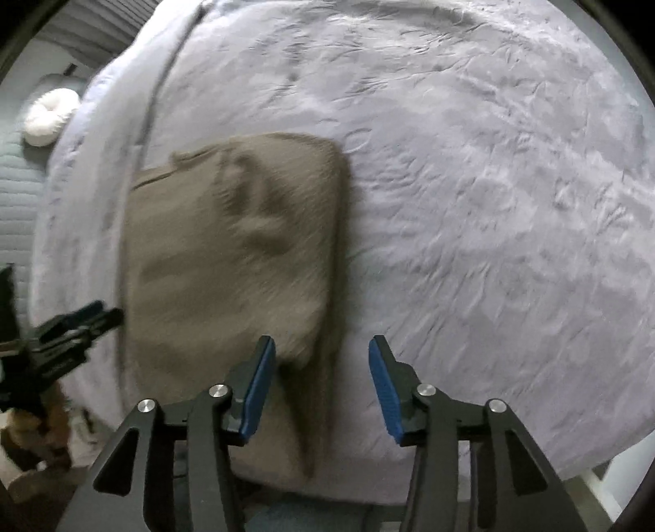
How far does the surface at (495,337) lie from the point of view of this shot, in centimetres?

12.8

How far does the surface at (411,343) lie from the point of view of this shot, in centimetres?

14.6

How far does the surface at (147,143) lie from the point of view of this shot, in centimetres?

26.5

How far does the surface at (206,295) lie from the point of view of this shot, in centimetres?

16.1

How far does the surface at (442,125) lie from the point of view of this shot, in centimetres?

15.2

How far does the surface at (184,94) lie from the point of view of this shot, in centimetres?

25.5

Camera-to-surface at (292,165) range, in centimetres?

15.5

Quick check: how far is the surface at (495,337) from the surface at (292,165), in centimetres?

17.1

